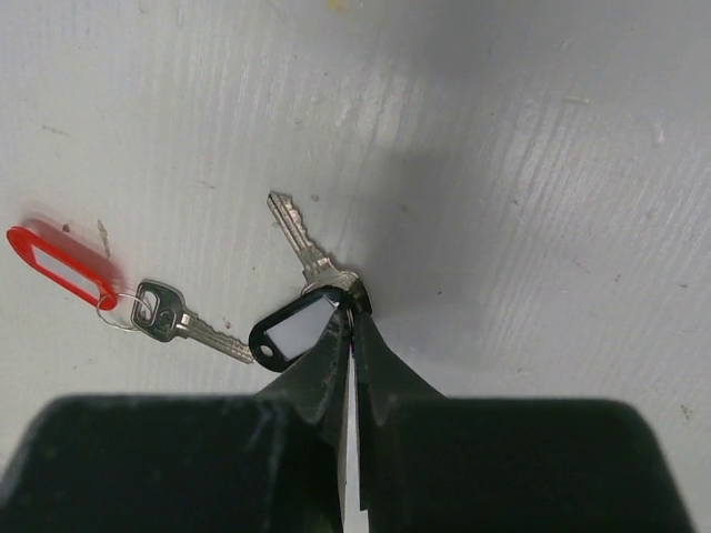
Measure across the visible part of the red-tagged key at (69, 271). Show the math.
True size ≈ 4.8 cm
Edges: (7, 232), (117, 301)
Apparent size = √((117 - 7)² + (301 - 232)²) = 130 px
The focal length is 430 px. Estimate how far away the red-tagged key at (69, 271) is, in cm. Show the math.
Depth = focal length × true size / apparent size = 430 × 4.8 / 130 = 15.9 cm
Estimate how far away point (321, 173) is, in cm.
13.7
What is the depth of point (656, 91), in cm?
11.2
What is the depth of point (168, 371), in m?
0.18
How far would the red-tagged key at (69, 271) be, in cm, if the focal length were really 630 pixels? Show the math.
Depth = focal length × true size / apparent size = 630 × 4.8 / 130 = 23.3 cm
